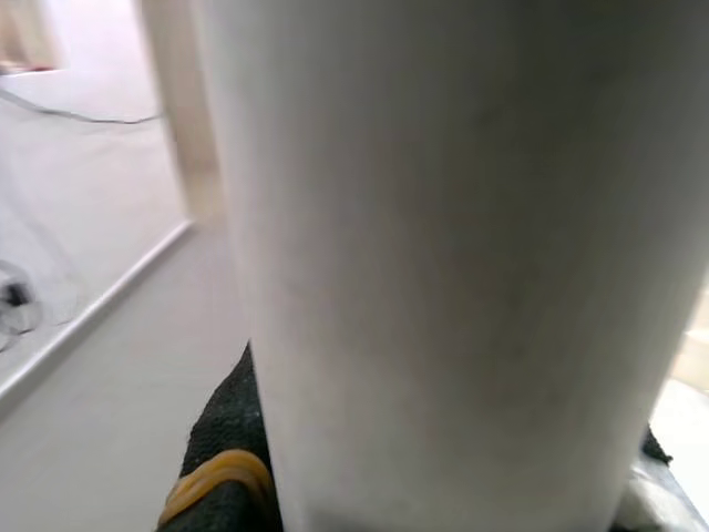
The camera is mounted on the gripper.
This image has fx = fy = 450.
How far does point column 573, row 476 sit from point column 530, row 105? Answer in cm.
Roughly 5.8 cm.
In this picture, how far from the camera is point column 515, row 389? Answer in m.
About 0.068 m.
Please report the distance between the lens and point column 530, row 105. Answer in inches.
Depth: 2.3 in.
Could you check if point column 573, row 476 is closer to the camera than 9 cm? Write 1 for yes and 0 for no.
1
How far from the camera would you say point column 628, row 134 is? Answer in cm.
Somewhere near 6.6 cm.
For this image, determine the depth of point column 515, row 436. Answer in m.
About 0.070 m.
